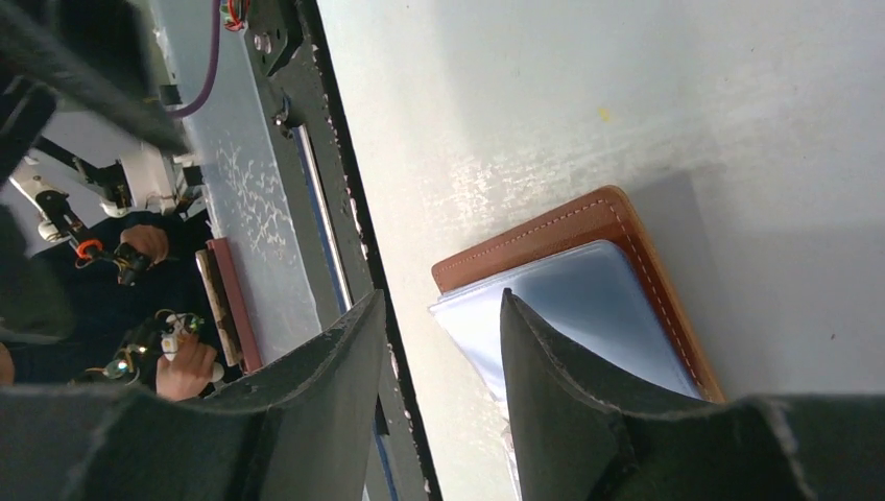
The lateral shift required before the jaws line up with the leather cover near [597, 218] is 1.7 inches to the right.
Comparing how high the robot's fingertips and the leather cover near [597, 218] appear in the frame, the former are lower.
